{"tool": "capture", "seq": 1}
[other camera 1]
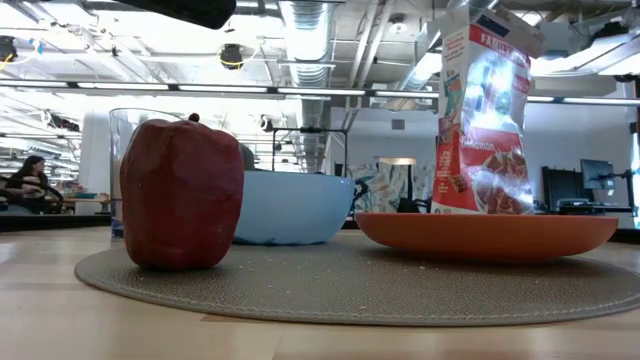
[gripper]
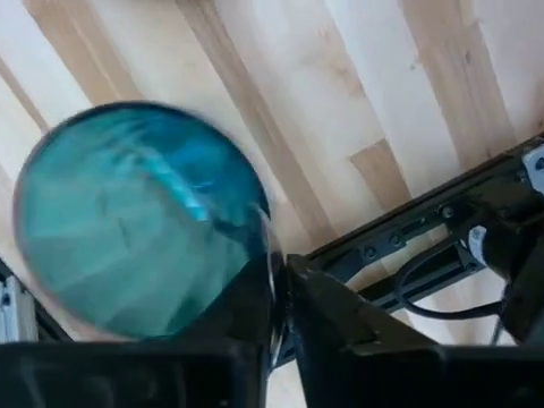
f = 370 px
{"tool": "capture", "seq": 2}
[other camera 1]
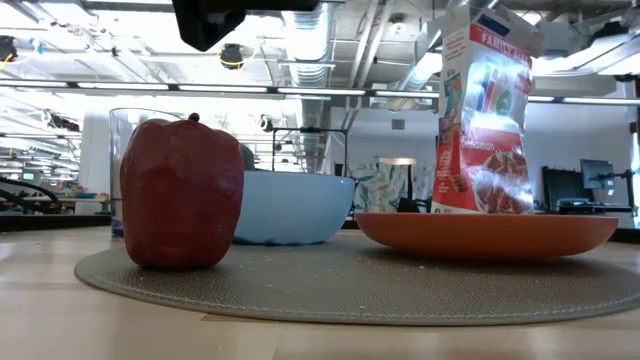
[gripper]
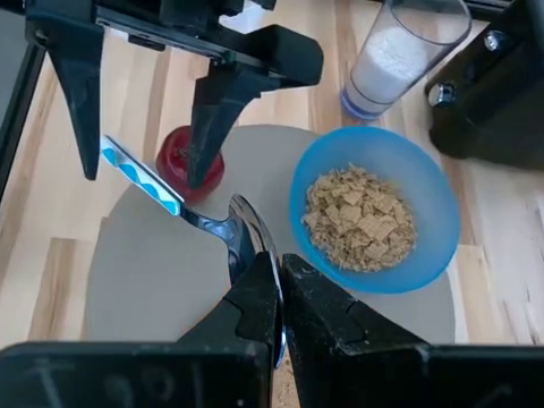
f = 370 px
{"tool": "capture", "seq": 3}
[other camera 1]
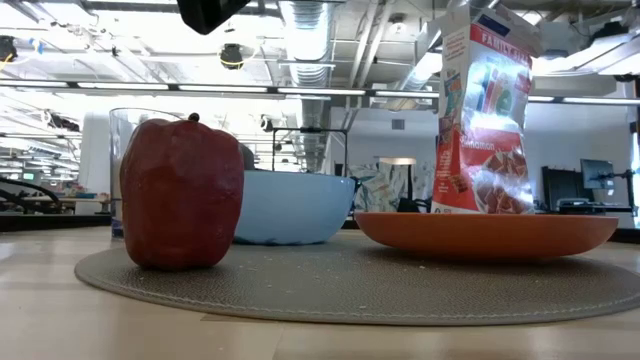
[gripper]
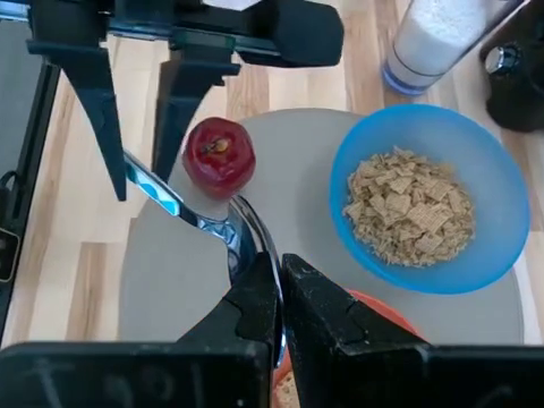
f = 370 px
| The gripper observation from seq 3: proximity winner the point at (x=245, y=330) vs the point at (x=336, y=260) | point at (x=245, y=330) |
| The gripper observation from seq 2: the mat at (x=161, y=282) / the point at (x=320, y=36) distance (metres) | 0.398 |
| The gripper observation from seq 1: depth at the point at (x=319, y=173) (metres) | 0.283 |
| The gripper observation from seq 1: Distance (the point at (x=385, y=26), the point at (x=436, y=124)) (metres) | 0.078 |
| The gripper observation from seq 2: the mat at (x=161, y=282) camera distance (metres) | 0.355 |
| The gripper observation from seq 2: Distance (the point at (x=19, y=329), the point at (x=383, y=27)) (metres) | 0.448 |
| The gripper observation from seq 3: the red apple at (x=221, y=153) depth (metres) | 0.302 |
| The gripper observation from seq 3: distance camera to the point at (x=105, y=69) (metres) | 0.152 |
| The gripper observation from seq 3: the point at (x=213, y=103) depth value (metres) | 0.405 |
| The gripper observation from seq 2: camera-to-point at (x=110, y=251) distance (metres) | 0.355 |
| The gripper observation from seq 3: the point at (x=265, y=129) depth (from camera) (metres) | 0.401 |
